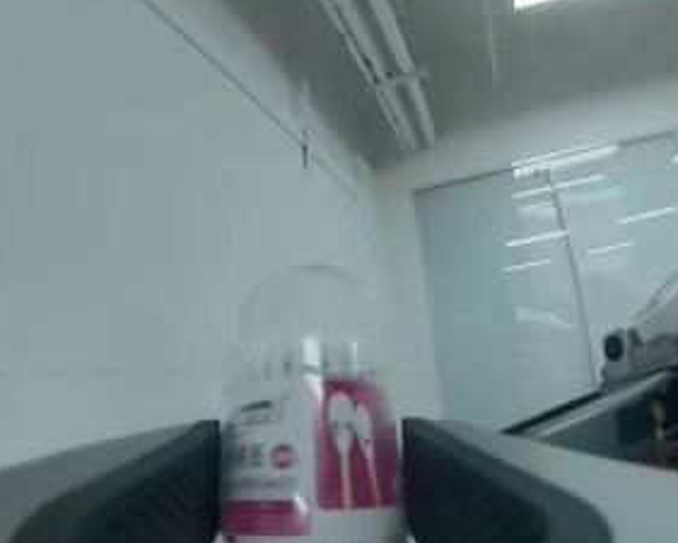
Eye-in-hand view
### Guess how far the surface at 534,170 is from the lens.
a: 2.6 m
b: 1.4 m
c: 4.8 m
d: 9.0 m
a

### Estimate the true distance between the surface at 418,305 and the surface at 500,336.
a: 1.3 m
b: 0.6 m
b

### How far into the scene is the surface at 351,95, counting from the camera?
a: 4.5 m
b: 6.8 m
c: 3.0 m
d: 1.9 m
c

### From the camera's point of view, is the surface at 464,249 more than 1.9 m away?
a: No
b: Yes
b

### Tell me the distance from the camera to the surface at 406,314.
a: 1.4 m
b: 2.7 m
b

